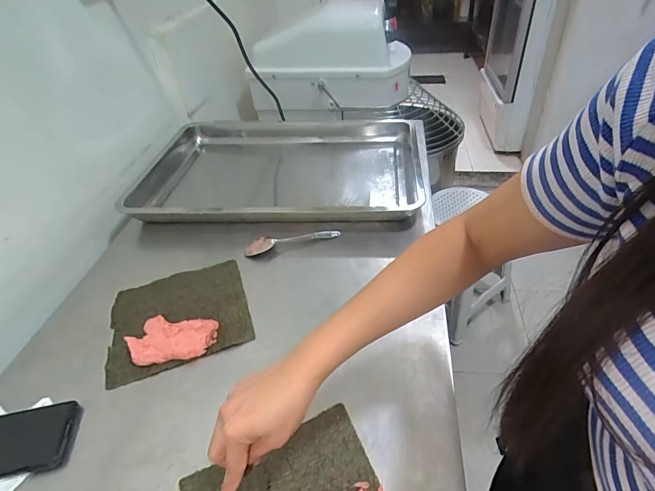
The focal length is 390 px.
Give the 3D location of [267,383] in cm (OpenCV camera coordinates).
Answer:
(-5.3, 12.6, 35.8)

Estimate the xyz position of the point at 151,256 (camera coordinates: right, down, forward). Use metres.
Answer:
(-0.329, 0.021, 0.772)

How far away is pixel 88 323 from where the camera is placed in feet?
2.10

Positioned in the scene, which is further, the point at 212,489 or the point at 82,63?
the point at 82,63

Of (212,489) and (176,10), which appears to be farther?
(176,10)

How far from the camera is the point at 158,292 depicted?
65.4cm

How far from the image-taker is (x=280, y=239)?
2.328 ft

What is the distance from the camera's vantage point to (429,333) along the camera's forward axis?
53.5cm

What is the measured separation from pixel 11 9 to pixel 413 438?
86.5cm

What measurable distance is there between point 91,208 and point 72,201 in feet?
0.11

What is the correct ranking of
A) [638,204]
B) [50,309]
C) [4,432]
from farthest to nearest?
[50,309], [4,432], [638,204]

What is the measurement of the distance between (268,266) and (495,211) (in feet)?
1.40

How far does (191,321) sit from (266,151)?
0.56 metres

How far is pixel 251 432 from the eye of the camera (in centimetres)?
34.0

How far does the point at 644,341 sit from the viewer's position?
0.16 m

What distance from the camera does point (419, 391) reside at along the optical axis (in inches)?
18.71

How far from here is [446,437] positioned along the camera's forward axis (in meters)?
0.43

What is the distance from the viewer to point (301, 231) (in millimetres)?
740

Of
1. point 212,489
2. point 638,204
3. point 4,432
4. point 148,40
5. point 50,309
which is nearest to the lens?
point 638,204

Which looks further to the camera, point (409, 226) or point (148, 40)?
point (148, 40)

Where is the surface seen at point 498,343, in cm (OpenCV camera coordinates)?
(65.0, 37.3, 139.9)

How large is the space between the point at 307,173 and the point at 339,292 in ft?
1.49

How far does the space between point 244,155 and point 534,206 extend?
86.2cm
